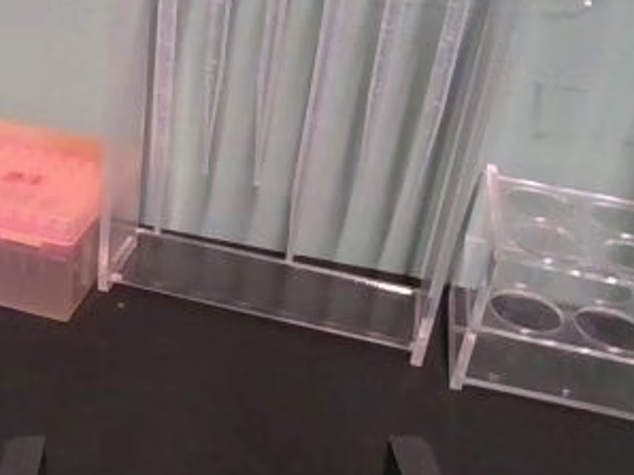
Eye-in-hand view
Prompt: What's the z-distance of point (301, 184) from the camera? Report lengths in centimeters. Reply in plain English.
Response: The depth is 41.9 cm.

Prompt: For this image, determine the depth of point (73, 322). Report lengths in centimeters. Reply in plain English.
Response: 36.5 cm, roughly.

Prompt: Estimate the true distance between point (611, 358) and point (258, 15). Report lengths in centimeters. Reply in plain English.
Response: Around 21.0 cm, point to point.

Prompt: Point (173, 75) closer than 20 cm to the lens? (yes/no)
Response: No

Prompt: Camera distance of point (328, 92)? Report lengths in centimeters. Reply in plain English.
Response: Maybe 39.3 cm.

Prompt: At what distance from the camera does point (492, 77) appear? Report lengths in centimeters. Reply in plain English.
Response: About 37.0 cm.

Prompt: please estimate depth for point (258, 15)
Report lengths in centimeters. Reply in plain English.
Response: I'd estimate 38.0 cm.

